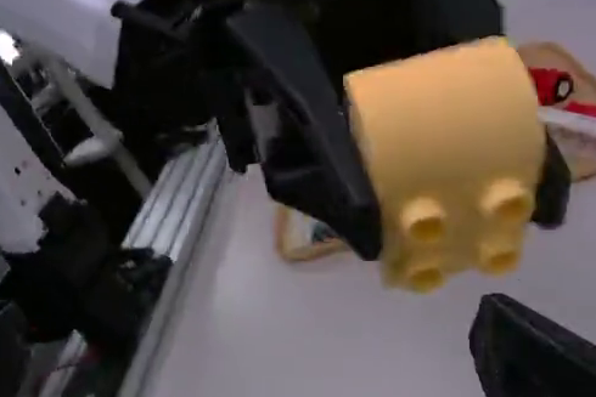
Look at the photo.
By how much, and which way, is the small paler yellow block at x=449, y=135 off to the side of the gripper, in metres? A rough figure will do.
0.04 to the right
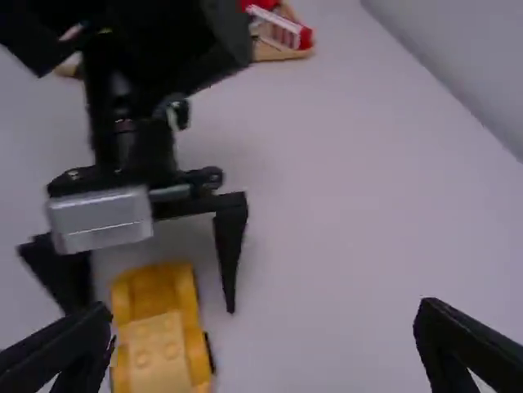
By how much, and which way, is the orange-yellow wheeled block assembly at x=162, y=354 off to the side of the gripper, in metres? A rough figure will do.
0.06 to the left
